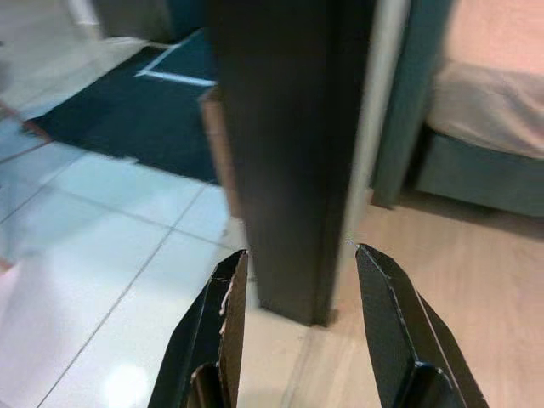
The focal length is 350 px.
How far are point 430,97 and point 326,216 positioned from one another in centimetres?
50.7

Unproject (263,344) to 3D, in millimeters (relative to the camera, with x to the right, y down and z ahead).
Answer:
(-28, 337, 822)

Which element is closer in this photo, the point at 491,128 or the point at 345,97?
the point at 345,97

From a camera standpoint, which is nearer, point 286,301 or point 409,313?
point 409,313

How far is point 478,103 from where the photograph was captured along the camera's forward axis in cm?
75.4

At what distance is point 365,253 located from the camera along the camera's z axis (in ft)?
0.372

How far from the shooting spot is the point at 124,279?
0.947 meters

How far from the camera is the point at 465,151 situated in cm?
84.1

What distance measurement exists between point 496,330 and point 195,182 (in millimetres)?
960

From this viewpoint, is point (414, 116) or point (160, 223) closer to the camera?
point (414, 116)

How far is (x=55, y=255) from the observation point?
1.001 m

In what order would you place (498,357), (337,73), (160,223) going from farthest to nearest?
(160,223)
(498,357)
(337,73)

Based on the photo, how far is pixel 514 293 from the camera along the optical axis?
0.845 m

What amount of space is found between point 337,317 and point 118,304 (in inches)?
22.20

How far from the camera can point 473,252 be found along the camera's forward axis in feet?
3.047

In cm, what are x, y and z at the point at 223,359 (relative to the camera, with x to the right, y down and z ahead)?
(-1.0, 3.1, 6.8)

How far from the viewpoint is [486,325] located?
0.804 metres

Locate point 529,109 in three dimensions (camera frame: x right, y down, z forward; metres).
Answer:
(0.518, -0.191, 0.699)

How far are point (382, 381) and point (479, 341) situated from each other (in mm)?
874

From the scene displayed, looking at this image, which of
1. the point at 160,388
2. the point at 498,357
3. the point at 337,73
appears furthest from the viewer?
the point at 498,357

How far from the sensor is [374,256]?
0.103 meters

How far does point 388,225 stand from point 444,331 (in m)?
0.990

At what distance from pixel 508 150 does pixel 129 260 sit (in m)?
1.006
